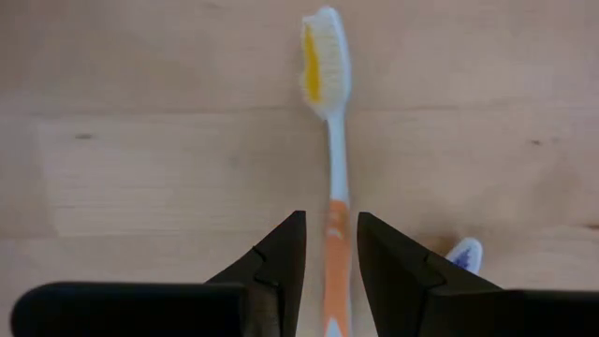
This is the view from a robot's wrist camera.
The camera is separated from the spot at pixel column 227, row 149 by 0.116 m.
Along the camera's viewing axis, the spot at pixel column 379, row 139 is 0.118 m out.
The distance from the camera to the spot at pixel column 190, row 168 is 0.117 m.
Measured point to point, the spot at pixel column 515, row 258 and the spot at pixel column 227, row 117 are 0.136 m apart.
From where the picture was taken, the spot at pixel column 227, row 117 is about 0.114 m away.
The spot at pixel column 442, row 54 is at a depth of 0.112 m.
Looking through the camera, the spot at pixel column 313, row 15 is about 0.107 m away.
From where the picture was taken, the spot at pixel column 515, row 258 is about 0.132 m away.
